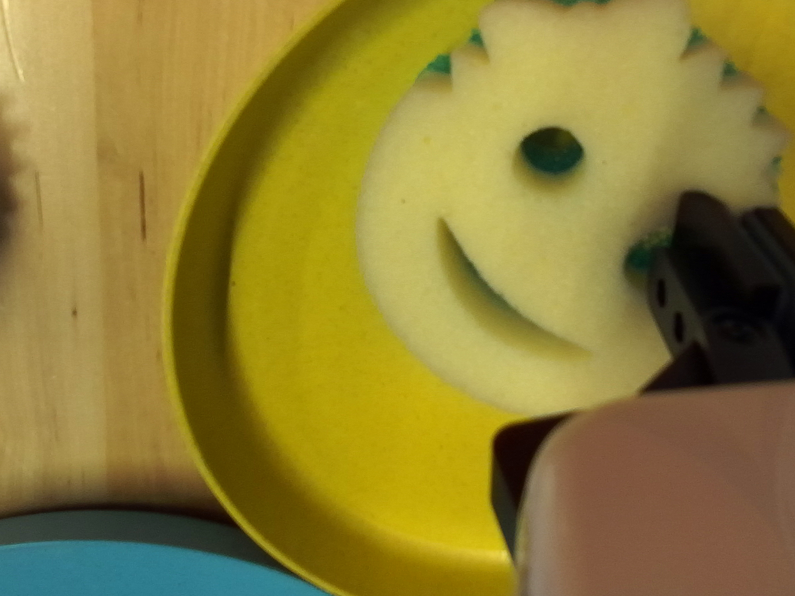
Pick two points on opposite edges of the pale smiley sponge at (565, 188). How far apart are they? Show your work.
Real size ≈ 9.8 cm
Endpoints: (429, 368), (690, 24)
Size in the image = √((690 - 429)² + (368 - 24)²) = 432 px
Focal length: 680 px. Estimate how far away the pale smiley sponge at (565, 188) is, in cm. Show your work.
Distance = focal length · real size / size in the image = 680 · 9.8 / 432 = 15.4 cm
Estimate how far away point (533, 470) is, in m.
0.077
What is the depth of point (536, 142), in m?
0.163
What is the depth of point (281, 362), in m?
0.214
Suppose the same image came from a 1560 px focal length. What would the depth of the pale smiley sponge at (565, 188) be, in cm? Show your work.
Distance = focal length · real size / size in the image = 1560 · 9.8 / 432 = 35.4 cm
